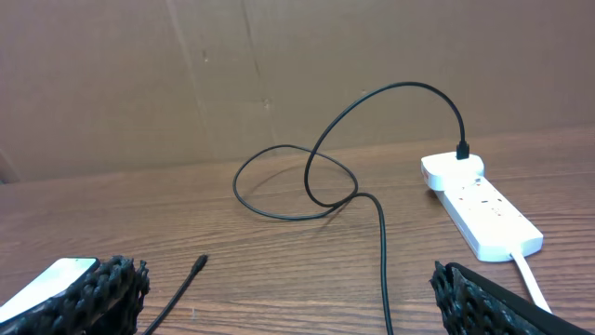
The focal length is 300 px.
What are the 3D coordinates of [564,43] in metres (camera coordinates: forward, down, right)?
(0.484, -0.198, 0.436)

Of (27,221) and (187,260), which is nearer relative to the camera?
(187,260)

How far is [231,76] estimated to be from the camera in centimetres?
59.9

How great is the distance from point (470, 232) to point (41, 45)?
34.34 inches

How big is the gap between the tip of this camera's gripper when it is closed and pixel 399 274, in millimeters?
257

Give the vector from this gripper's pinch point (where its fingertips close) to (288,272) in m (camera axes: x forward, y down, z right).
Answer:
(0.249, 0.086, -0.007)

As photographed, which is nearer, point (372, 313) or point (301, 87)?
point (372, 313)

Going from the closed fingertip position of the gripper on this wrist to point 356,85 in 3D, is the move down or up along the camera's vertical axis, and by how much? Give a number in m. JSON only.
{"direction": "up", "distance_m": 0.187}

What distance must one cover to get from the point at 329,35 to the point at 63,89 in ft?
2.023

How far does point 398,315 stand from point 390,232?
0.117 meters

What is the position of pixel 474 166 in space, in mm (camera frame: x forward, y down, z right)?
(379, 0, 227)

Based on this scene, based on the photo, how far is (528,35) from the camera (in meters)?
0.487

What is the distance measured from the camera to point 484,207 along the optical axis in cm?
34.6

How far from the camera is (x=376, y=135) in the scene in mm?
604

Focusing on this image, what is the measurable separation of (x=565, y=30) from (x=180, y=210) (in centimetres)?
69.1

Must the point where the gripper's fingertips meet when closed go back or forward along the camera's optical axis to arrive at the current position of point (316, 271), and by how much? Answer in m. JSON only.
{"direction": "forward", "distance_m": 0.243}

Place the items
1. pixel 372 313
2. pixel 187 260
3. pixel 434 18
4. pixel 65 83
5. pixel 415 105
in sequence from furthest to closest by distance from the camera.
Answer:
1. pixel 65 83
2. pixel 415 105
3. pixel 434 18
4. pixel 187 260
5. pixel 372 313

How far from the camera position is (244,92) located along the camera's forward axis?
610 millimetres

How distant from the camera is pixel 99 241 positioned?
1.554ft

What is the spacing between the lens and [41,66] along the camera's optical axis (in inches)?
26.47

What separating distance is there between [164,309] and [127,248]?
16.1 cm

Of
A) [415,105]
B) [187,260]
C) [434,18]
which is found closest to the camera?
[187,260]

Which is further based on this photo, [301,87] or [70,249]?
[301,87]

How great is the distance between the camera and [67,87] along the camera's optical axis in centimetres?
68.5

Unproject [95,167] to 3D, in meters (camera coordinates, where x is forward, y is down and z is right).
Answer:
(0.778, 0.003, -0.518)

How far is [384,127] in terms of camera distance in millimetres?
595

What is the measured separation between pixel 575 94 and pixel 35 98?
1.121 m
